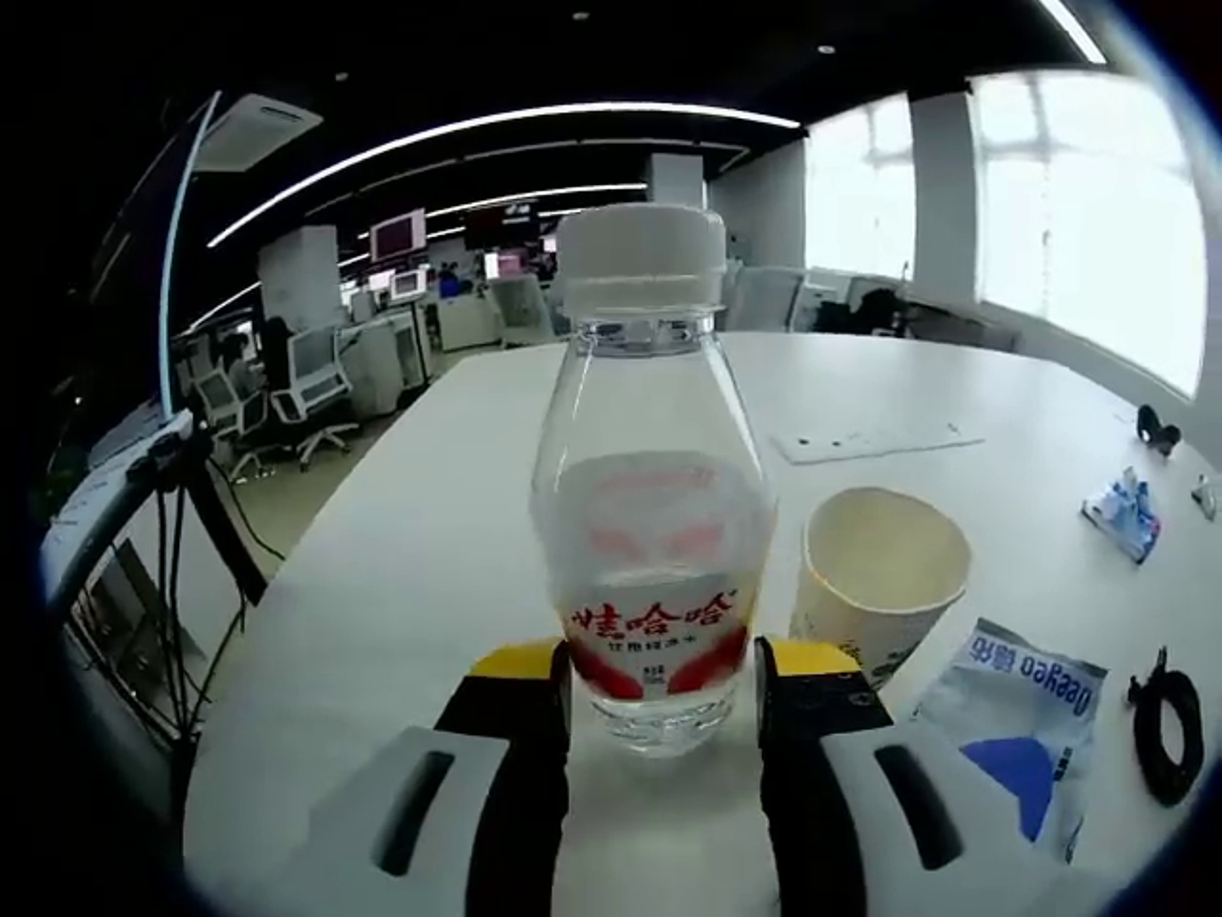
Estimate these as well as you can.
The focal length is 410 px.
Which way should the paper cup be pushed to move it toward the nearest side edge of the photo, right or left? right
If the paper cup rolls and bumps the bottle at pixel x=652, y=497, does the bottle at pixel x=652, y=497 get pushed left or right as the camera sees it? left
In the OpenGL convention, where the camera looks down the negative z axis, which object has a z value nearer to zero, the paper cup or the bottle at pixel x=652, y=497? the bottle
